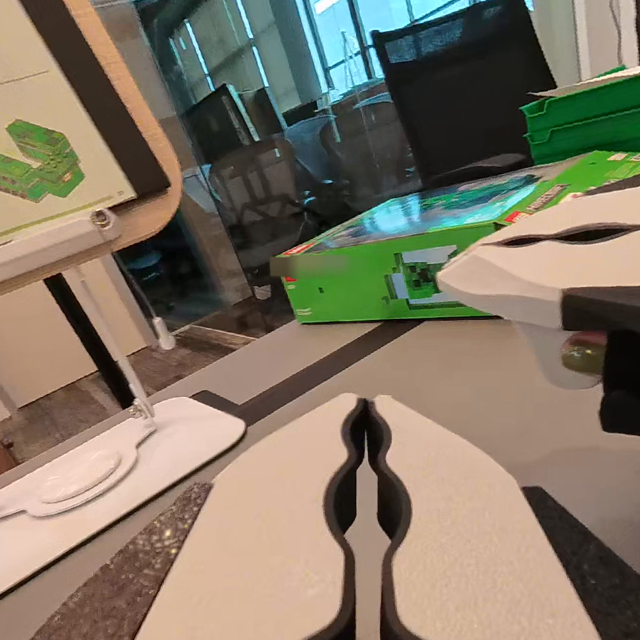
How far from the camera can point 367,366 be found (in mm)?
439

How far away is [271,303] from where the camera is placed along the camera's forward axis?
3.48m

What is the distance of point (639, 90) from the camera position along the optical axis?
0.51m

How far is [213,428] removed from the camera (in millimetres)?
421

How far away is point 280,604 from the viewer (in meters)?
0.07

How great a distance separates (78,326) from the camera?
4.840ft

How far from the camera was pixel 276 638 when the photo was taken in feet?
0.20
